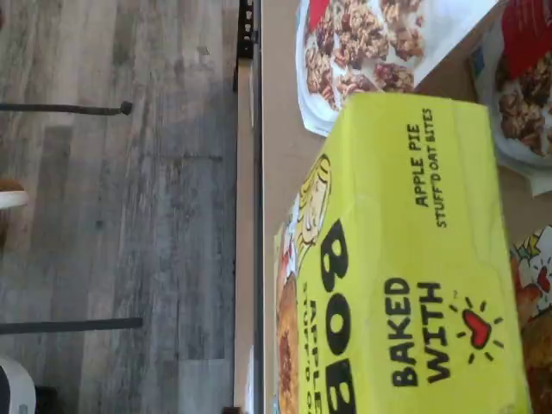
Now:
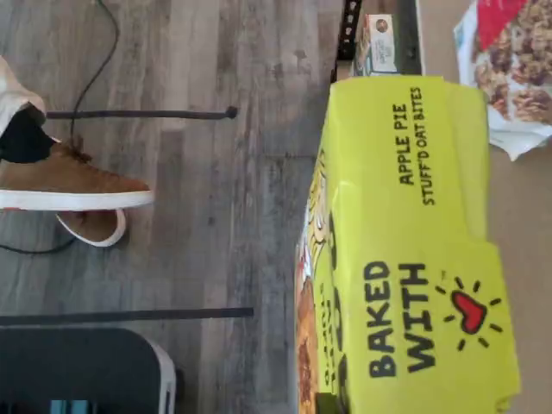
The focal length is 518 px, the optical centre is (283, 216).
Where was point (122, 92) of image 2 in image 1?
[4, 84]
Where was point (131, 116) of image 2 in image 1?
[14, 109]
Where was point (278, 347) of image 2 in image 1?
[168, 359]
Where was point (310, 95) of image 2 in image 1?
[211, 93]
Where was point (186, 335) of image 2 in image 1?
[66, 349]
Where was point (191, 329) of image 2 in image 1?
[71, 342]
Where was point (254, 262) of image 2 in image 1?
[146, 268]
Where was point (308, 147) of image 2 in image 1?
[208, 147]
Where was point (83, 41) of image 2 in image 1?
out of view
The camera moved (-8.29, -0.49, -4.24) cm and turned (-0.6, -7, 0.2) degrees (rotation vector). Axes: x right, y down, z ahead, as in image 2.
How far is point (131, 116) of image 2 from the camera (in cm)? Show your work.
Match in image 1: (14, 109)
Lens distortion: small
Without the rotation = (14, 109) rotated by (0.6, 7, -0.2) degrees = (89, 110)
Shift in x = 89 - 131 = -42 px
Pixels from centre = 89 - 283 = -194 px
Depth = (focal length × move right - pixels from centre × move ahead) / shift = (518 × (-8.29) - (-194) × (-4.24)) / (-42) = (-4294.22 - 822.56) / (-42) = -5116.78 / (-42) = 121.8 cm
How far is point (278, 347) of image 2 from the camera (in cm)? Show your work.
Match in image 1: (168, 359)
Lens distortion: small
Without the rotation = (168, 359) rotated by (0.6, 7, -0.2) degrees = (234, 351)
Shift in x = 234 - 278 = -44 px
Pixels from centre = 234 - 283 = -49 px
Depth = (focal length × move right - pixels from centre × move ahead) / shift = (518 × (-8.29) - (-49) × (-4.24)) / (-44) = (-4294.22 - 207.76) / (-44) = -4501.98 / (-44) = 102.3 cm
